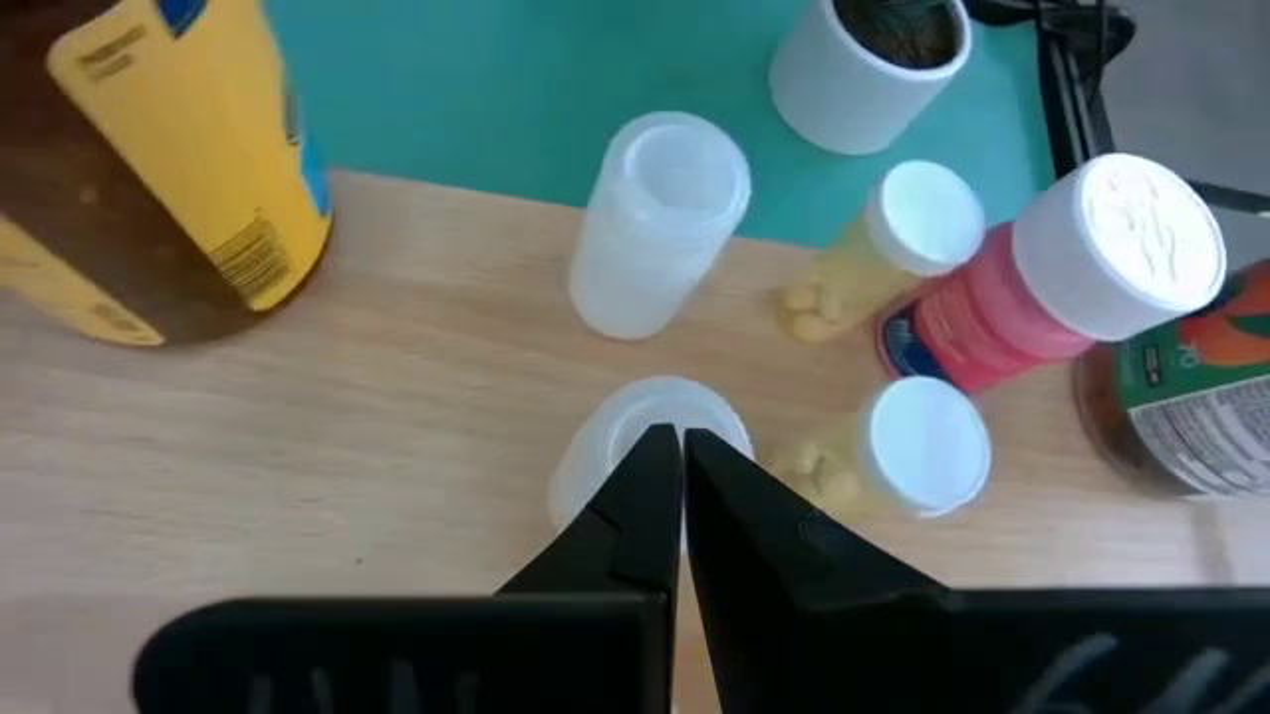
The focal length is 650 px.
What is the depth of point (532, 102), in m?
0.369
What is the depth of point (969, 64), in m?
0.459
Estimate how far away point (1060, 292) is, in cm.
13.7
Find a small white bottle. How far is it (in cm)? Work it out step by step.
Position in the image: (667, 205)
Opposite edges: (590, 204), (719, 250)
Size in pixels = sqrt((719 - 590)^2 + (250 - 204)^2) = 137 px
Physical size ≈ 3.0 cm
Depth = focal length * physical size / size in pixels = 650 * 3.0 / 137 = 14.2 cm
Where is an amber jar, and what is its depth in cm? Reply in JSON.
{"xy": [165, 197], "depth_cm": 10.6}
